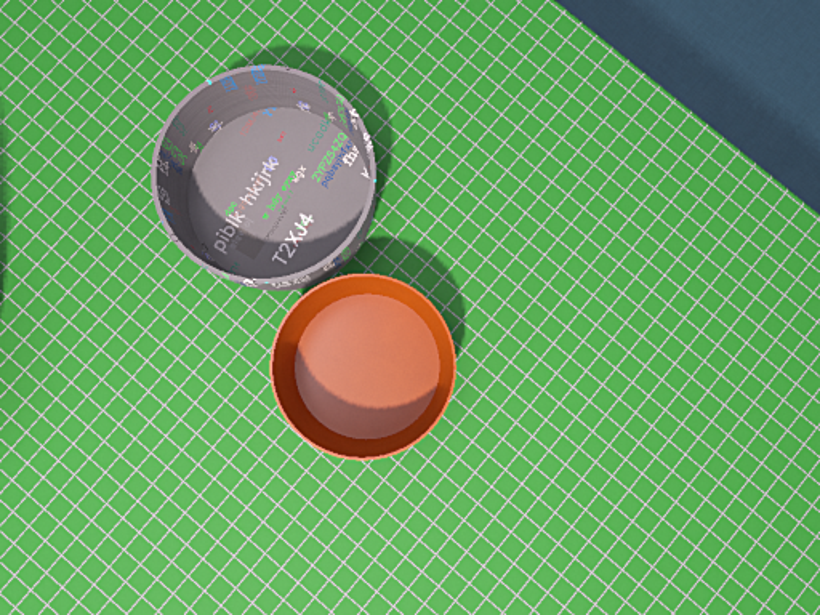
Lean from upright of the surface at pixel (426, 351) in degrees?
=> 89
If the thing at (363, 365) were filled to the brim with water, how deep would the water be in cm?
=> 4
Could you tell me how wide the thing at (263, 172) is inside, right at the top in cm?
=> 11
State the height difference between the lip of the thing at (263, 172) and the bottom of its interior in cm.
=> 4
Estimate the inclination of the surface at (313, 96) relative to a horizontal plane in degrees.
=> 88
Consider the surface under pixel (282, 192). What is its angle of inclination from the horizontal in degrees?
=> 0
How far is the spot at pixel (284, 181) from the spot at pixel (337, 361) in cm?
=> 11
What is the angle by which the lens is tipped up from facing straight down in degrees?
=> 5
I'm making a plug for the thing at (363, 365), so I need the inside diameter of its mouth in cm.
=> 9
